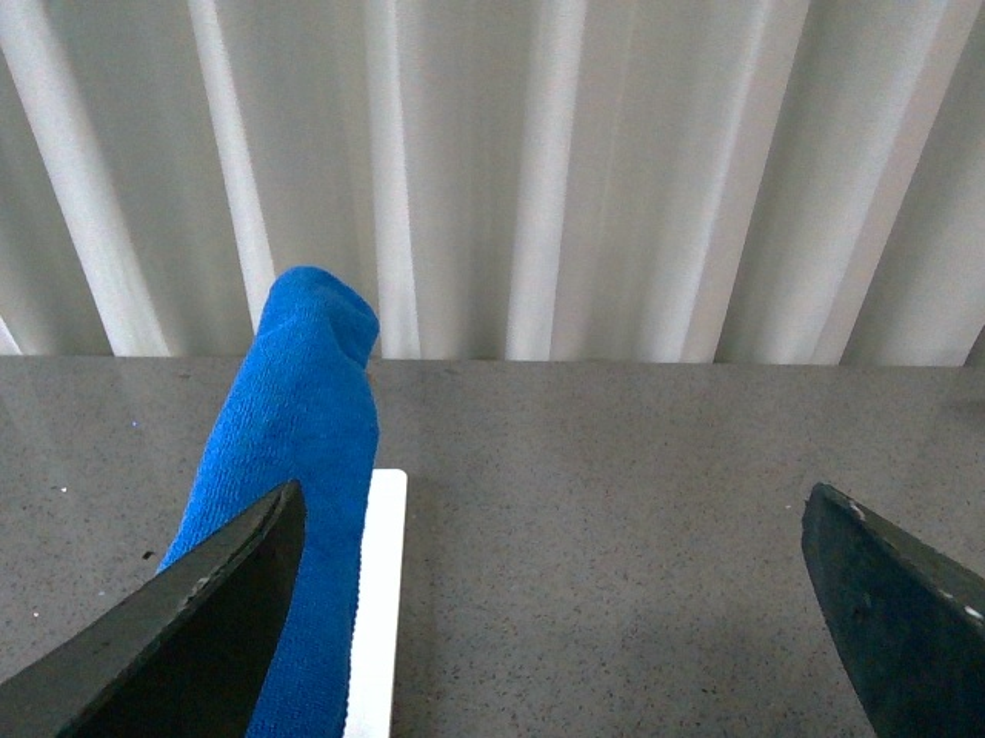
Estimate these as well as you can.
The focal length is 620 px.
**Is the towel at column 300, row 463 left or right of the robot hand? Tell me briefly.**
Left!

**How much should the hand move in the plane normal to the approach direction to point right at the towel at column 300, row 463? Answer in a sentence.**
It's 69 mm to the left and 51 mm down in the gripper's frame.

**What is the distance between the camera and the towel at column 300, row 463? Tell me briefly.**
Looks like 194 mm.

